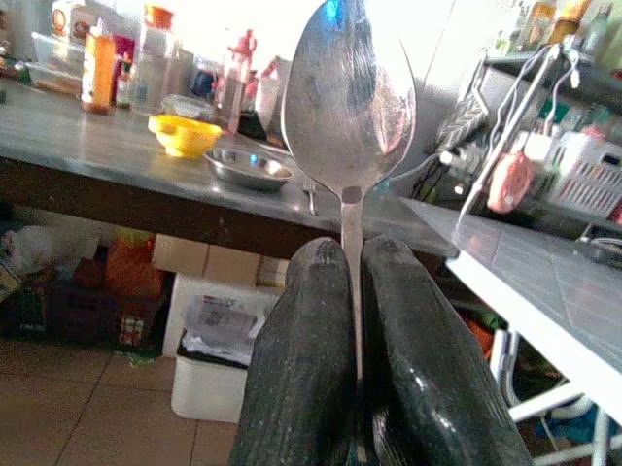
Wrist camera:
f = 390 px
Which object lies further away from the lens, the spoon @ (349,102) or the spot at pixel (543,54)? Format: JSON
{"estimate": "spot at pixel (543,54)"}
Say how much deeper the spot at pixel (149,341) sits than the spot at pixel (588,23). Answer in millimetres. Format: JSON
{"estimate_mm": 257}
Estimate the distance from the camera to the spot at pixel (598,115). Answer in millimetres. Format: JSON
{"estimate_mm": 1195}
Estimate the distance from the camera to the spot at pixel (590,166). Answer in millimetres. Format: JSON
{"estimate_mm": 996}
